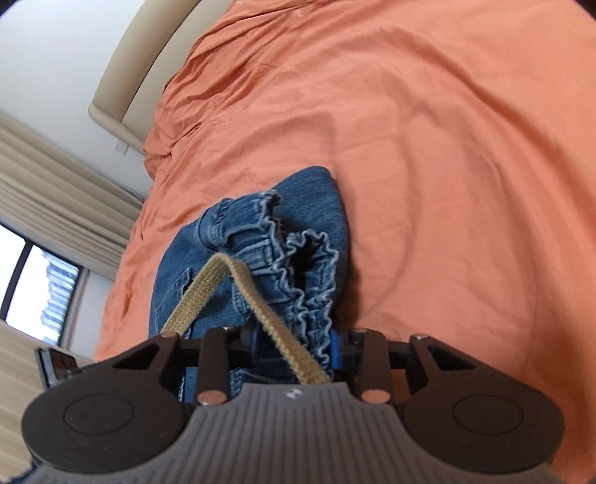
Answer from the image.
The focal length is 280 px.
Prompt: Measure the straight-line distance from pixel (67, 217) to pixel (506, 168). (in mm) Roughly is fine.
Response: 1871 mm

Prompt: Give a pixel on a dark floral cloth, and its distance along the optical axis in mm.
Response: not visible

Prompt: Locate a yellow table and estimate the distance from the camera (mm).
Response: no yellow table in view

